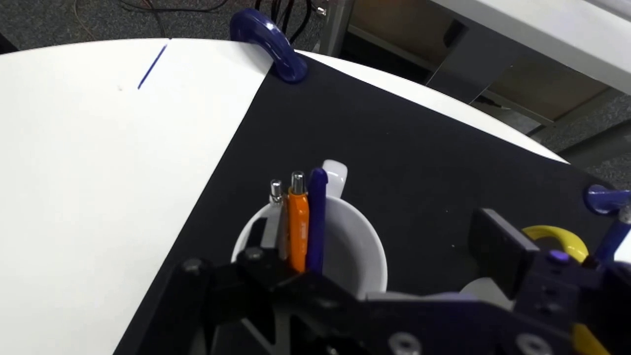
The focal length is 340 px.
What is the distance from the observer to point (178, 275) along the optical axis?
0.103m

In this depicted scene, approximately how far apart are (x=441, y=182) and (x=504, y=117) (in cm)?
63.8

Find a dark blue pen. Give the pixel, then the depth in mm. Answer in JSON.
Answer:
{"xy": [317, 217], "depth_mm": 195}

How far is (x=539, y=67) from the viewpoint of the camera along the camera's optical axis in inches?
23.80

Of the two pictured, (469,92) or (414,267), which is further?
(469,92)

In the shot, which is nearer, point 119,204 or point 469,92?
point 119,204

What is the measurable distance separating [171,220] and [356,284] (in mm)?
166

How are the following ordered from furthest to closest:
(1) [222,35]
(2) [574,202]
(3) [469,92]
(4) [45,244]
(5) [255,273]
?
(1) [222,35] > (3) [469,92] > (2) [574,202] > (4) [45,244] > (5) [255,273]

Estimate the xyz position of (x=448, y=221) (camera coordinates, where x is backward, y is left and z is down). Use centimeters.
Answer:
(-30.9, -12.6, 4.1)

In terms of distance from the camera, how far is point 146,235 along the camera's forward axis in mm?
280

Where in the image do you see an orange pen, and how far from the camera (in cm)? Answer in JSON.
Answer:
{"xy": [298, 224], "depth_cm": 19.2}

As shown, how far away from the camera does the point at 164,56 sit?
334 mm

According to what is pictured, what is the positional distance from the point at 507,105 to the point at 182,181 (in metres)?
0.689

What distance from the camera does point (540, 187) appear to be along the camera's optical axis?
1.081 feet

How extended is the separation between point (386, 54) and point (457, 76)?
10.88 inches

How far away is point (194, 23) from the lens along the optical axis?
1.206 metres

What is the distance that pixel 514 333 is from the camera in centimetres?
7.4

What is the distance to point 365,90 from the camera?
0.344 meters

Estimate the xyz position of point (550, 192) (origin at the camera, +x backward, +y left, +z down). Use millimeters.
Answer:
(-329, -234, 15)

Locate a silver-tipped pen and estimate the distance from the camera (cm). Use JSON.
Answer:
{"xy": [276, 190], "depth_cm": 18.2}

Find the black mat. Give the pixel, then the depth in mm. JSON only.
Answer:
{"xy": [384, 137], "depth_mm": 330}
